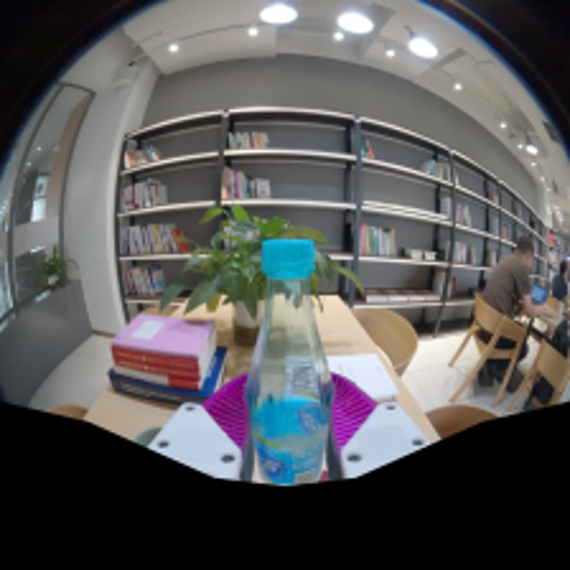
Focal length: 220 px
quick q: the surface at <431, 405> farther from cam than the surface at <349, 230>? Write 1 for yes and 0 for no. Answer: 0
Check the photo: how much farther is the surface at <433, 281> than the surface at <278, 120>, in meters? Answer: 0.41 meters
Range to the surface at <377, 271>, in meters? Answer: 2.04 meters
